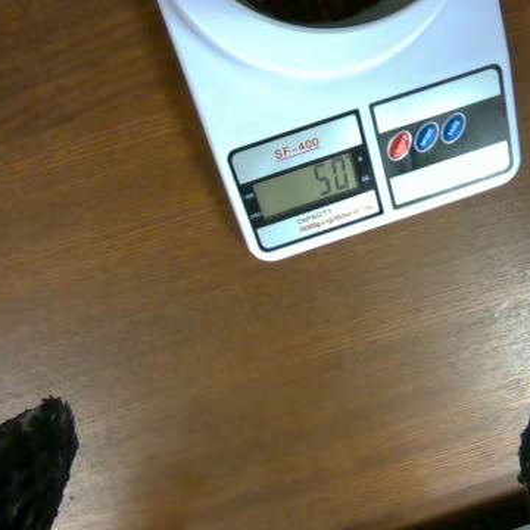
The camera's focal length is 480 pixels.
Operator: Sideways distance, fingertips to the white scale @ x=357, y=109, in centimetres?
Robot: 2.5 centimetres to the right, approximately.
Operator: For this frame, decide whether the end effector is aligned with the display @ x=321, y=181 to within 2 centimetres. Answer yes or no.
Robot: Yes.
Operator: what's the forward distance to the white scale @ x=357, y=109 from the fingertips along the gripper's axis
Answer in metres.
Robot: About 0.172 metres along the axis.
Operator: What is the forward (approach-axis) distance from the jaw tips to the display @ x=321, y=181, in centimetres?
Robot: 16.7 centimetres from the fingertips.
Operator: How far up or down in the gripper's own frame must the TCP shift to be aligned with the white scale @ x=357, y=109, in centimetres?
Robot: Move 3.8 centimetres up.
